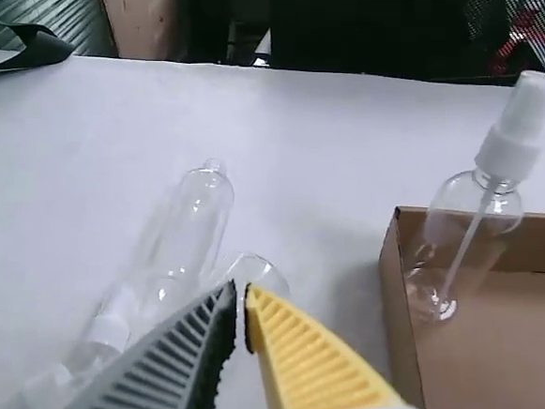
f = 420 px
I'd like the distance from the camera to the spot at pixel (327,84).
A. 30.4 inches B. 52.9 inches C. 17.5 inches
C
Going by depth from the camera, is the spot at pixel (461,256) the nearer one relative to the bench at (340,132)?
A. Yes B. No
A
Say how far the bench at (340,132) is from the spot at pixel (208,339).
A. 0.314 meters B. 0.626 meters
A
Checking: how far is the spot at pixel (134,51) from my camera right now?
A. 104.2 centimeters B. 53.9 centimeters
A
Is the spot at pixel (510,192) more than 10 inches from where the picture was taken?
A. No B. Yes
A
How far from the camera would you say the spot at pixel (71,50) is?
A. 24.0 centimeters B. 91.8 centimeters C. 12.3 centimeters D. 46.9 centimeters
D
